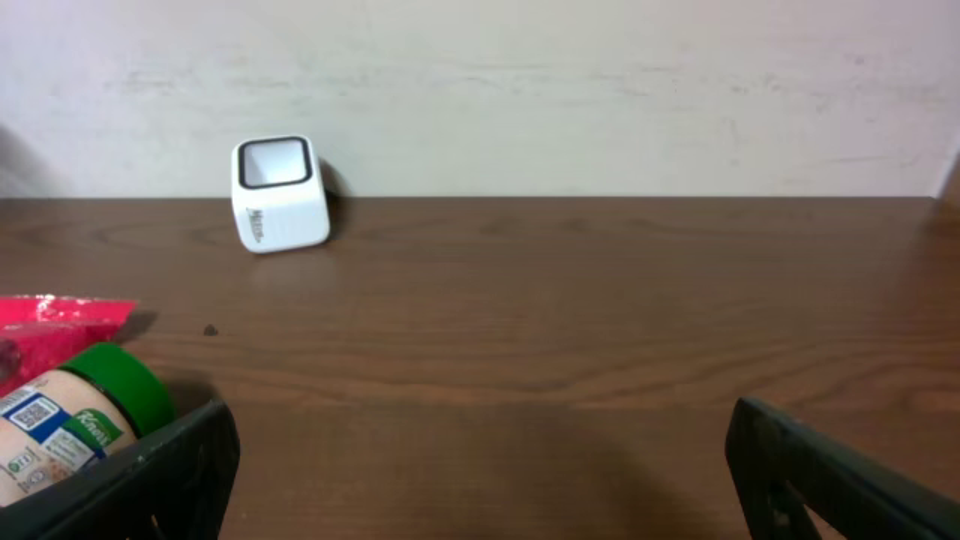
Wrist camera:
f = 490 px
L/R of the red bag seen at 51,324 w.r.t. gripper = left
remaining stroke from fingertips to the red bag = 21.9 cm
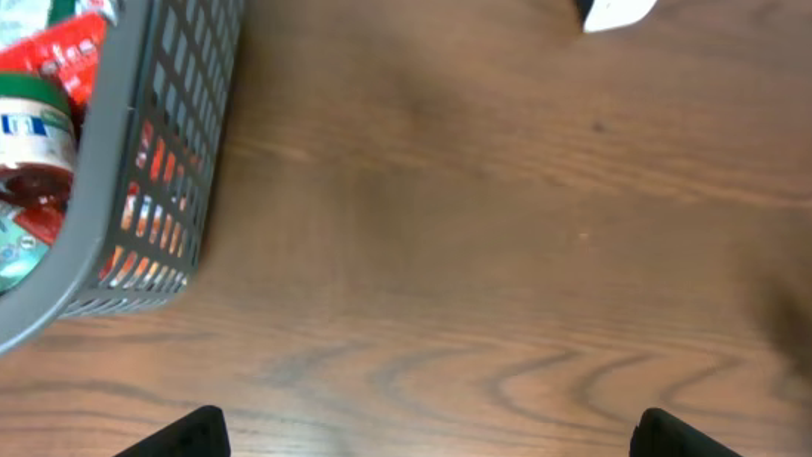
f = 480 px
L/R of the jar w.r.t. gripper = left
remaining stroke from fingertips to the jar = 28.7 cm
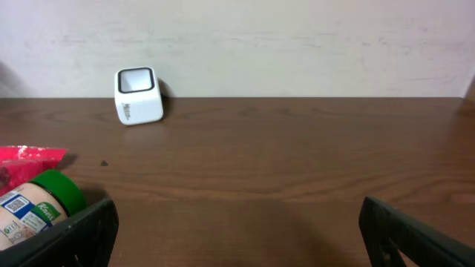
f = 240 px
L/R of the jar w.r.t. gripper = left
remaining stroke from fingertips to the barcode seen at 12,193 = 11.5 cm
